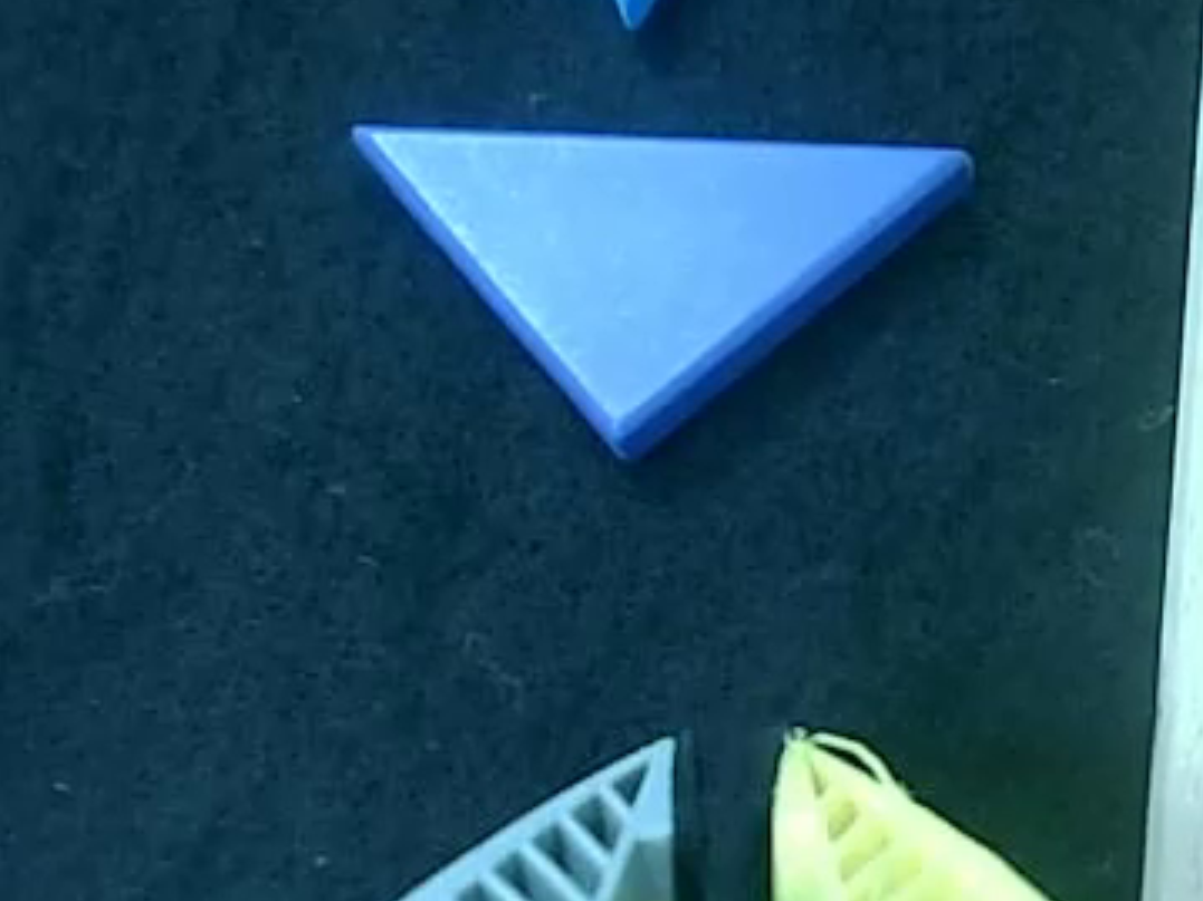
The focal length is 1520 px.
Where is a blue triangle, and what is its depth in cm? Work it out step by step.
Position in the image: (648, 262)
Endpoints: (652, 444), (664, 140)
Size in pixels = sqrt((664 - 652)^2 + (444 - 140)^2) = 304 px
True size ≈ 3.2 cm
Depth = focal length * true size / size in pixels = 1520 * 3.2 / 304 = 16.0 cm
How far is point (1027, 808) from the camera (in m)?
0.146
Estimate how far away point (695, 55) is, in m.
0.169
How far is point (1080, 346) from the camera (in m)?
0.157
